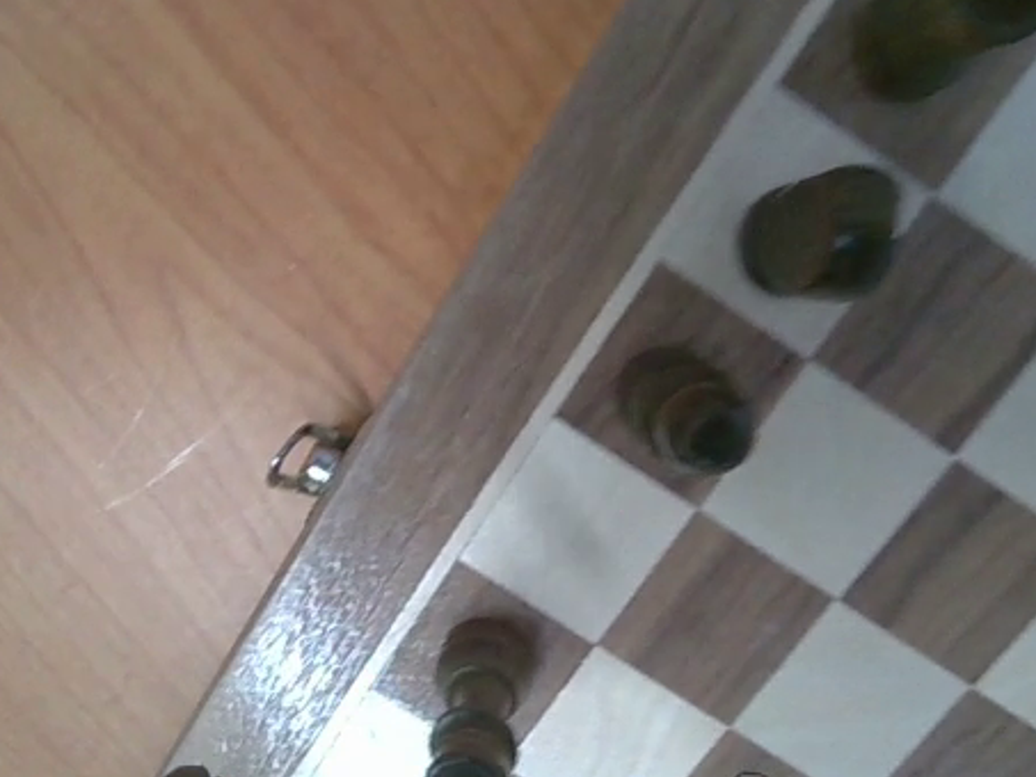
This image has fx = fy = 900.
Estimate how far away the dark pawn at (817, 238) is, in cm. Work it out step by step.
True size ≈ 1.5 cm
Endpoints: (814, 295), (821, 174)
Apparent size = sqrt((821 - 814)^2 + (295 - 174)^2) = 121 px
Depth = focal length * true size / apparent size = 900 * 1.5 / 121 = 11.2 cm
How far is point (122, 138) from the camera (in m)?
0.168
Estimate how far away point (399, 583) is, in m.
0.162
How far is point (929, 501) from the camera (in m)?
0.150
